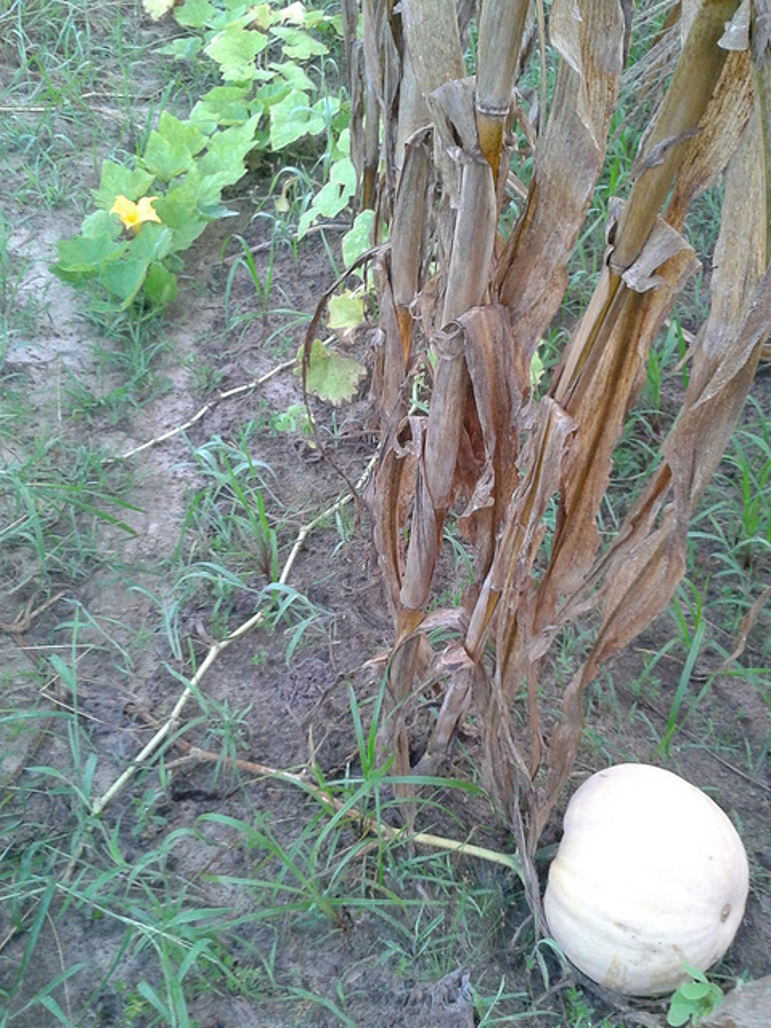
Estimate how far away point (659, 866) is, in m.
1.274
